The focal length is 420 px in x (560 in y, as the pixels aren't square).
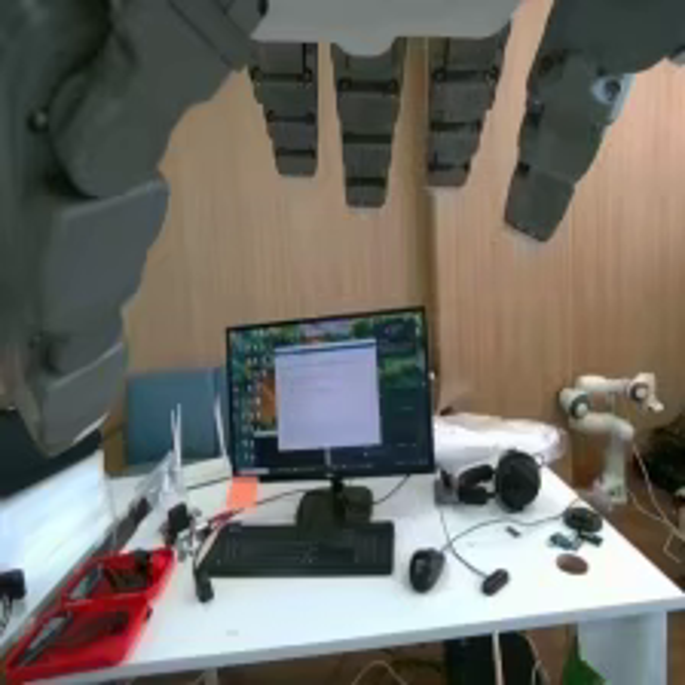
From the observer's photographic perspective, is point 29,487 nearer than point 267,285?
Yes

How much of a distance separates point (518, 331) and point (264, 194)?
5.908ft

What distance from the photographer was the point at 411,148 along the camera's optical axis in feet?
9.29

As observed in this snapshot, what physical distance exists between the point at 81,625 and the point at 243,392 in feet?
1.68

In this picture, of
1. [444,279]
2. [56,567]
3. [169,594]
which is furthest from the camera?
[444,279]

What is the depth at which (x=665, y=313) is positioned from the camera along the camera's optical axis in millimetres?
2816

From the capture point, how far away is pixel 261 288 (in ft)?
9.38

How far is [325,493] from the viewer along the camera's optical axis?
1.19m

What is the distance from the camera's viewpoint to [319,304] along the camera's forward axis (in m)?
2.88

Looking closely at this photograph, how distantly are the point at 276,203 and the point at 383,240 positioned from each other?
74.8 centimetres

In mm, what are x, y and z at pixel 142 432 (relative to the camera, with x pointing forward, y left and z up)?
(2523, 1238, -419)

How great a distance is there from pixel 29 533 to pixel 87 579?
229mm

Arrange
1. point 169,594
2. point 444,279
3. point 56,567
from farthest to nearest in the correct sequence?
point 444,279
point 56,567
point 169,594

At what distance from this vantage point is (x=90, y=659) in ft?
2.38

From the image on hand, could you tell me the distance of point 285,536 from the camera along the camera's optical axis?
102.4 cm

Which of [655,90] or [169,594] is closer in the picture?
[169,594]

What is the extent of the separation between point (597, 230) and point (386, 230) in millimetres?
1389

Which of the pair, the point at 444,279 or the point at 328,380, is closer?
the point at 328,380

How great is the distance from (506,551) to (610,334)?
7.883ft

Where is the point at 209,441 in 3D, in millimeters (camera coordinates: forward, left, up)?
(2502, 821, -455)

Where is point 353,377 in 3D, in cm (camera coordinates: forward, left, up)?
(110.1, -1.7, -7.2)

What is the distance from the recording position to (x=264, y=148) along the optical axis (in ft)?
9.19

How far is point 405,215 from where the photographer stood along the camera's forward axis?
2.86 m
